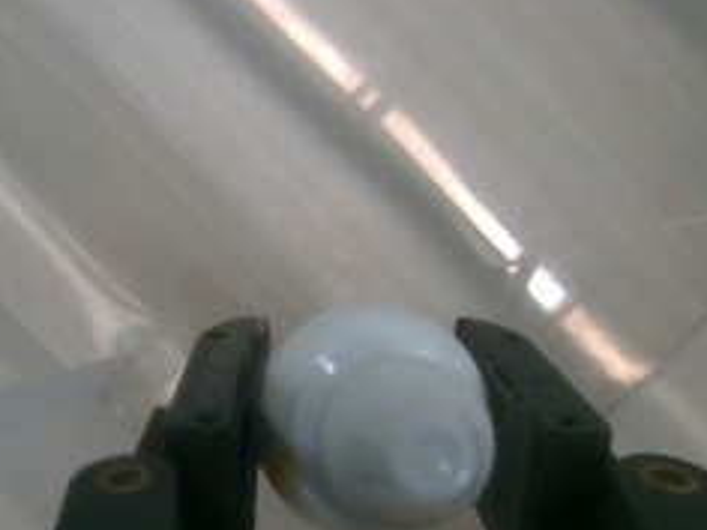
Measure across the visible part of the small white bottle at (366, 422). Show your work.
Physical size ≈ 2.8 cm
Endpoints: (268, 422), (489, 422)
Size in pixels = 489 - 268 = 221 px
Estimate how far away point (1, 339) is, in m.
0.164
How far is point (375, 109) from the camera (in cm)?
15.5
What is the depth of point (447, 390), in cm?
7.3
